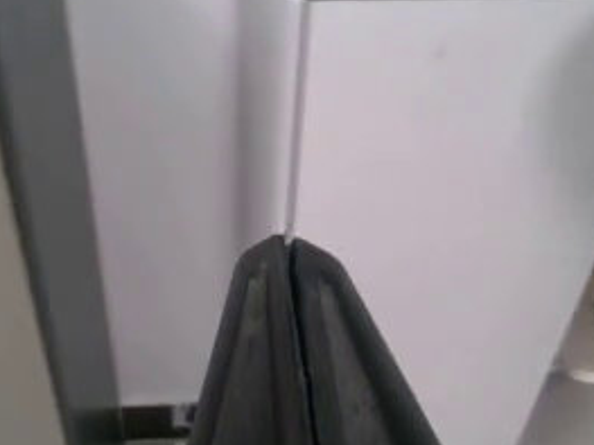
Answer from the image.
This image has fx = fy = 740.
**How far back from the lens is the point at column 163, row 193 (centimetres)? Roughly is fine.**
79 cm

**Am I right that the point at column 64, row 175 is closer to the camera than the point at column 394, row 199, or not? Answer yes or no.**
No

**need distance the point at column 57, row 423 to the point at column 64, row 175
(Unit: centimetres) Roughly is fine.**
21 cm

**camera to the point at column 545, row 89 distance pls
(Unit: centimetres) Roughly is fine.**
47 cm

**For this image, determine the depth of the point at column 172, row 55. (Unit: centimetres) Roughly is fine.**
70 cm

